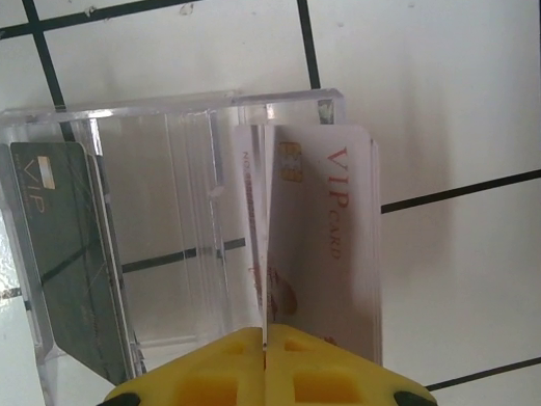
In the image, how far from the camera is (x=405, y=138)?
177mm

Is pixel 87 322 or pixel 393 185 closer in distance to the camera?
pixel 87 322

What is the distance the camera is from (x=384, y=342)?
20.1 cm

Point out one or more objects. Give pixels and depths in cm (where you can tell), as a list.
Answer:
- clear stand (171,182)
- dark credit card (62,244): 13.8 cm

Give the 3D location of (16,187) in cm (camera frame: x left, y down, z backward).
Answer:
(9.6, -0.6, -15.0)

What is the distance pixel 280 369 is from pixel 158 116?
0.388 ft

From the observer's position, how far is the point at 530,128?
7.23 inches

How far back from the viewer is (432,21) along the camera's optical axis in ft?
0.544

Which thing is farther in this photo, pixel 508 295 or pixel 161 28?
pixel 508 295

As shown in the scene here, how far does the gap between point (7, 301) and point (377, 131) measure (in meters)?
0.173

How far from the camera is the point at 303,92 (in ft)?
0.541

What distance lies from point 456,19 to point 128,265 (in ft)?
0.555

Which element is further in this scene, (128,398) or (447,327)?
(447,327)

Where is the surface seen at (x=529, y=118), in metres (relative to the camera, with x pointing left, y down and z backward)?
(-0.113, -0.037, -0.182)

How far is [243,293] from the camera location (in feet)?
0.601

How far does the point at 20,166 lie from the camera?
145 mm

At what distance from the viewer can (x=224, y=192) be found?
17.1 cm

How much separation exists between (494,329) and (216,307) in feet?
0.456
